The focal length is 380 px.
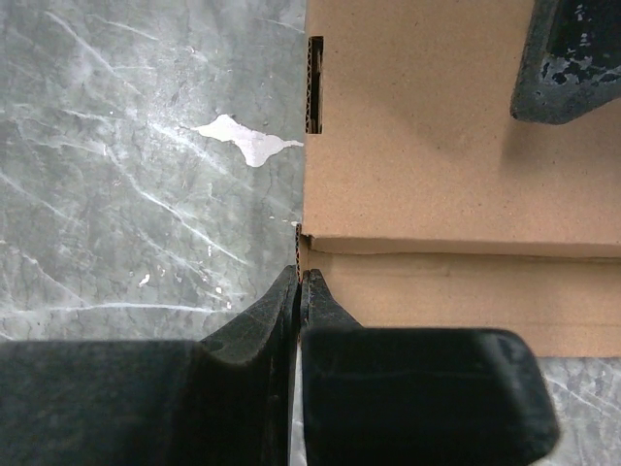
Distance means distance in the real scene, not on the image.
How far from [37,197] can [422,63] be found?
6.59 inches

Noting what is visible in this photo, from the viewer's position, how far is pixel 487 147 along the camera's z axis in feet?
0.375

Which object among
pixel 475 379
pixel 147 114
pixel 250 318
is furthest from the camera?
pixel 147 114

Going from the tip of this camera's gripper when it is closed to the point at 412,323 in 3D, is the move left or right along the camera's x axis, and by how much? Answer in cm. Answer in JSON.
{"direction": "right", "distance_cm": 4.2}

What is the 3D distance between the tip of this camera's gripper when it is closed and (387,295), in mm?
34

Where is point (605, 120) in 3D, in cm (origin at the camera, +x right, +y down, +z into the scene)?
(8.8, -3.3, 11.5)

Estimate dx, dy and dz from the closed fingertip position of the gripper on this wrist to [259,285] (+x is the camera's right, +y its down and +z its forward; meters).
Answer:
(-0.023, 0.008, 0.020)

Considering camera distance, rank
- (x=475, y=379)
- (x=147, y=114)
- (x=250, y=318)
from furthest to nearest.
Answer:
(x=147, y=114) > (x=250, y=318) > (x=475, y=379)

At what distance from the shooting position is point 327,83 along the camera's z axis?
0.114m

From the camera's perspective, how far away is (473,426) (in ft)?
0.094

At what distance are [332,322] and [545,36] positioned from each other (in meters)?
0.076

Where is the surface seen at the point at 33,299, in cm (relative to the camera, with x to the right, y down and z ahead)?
(-12.6, 3.1, 16.7)

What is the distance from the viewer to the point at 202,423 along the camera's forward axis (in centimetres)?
3.9

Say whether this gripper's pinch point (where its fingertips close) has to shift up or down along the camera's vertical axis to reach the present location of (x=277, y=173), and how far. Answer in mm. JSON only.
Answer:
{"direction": "up", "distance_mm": 42}

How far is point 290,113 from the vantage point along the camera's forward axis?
16.8 cm

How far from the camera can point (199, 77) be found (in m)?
0.167

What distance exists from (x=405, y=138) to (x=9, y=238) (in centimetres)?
17.3

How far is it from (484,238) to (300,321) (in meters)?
0.060

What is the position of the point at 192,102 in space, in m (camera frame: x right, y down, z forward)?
(-0.055, -0.056, 0.167)

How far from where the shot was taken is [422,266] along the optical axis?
0.158m

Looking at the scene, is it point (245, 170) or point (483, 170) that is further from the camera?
point (245, 170)

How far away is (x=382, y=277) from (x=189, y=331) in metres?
0.089

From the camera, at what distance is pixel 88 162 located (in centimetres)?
16.6

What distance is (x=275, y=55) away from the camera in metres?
0.168

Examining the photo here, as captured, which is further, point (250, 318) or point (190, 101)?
point (190, 101)

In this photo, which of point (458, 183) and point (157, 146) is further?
point (157, 146)

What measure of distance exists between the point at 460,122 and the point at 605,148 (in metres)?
0.045
